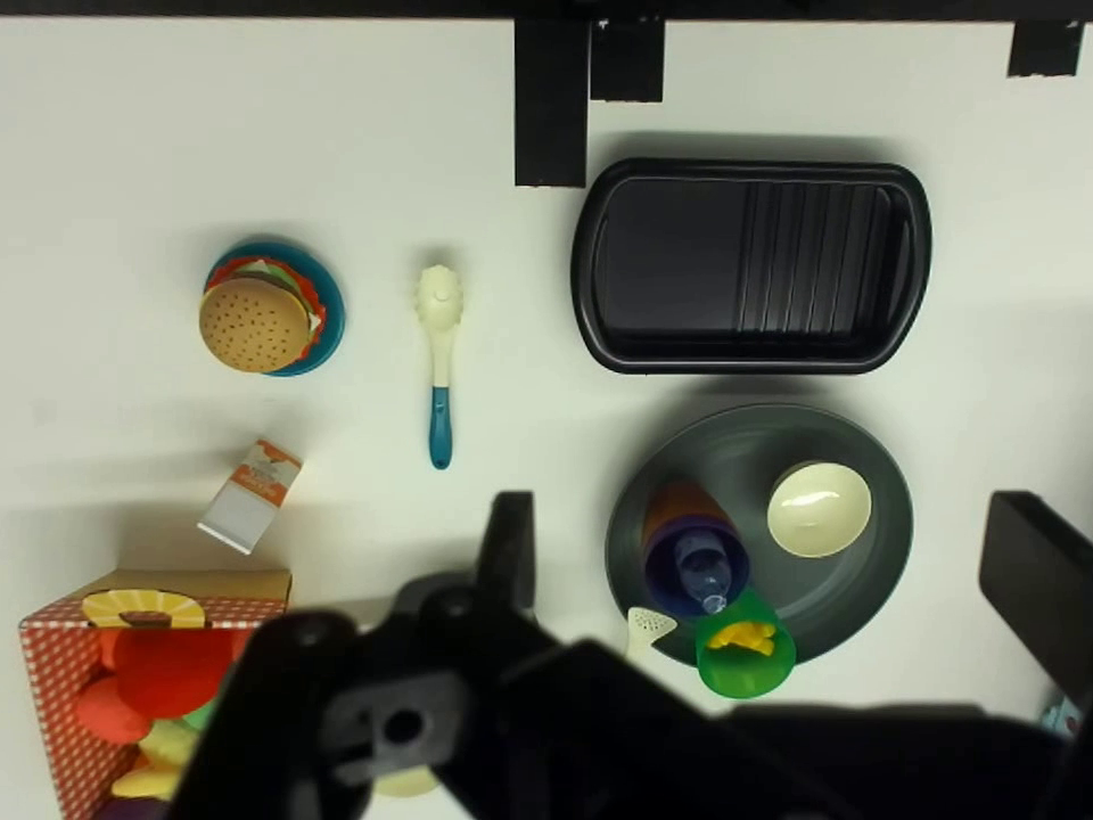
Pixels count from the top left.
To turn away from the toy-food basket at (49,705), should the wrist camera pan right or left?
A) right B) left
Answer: A
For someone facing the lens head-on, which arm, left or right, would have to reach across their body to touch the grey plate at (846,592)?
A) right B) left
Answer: A
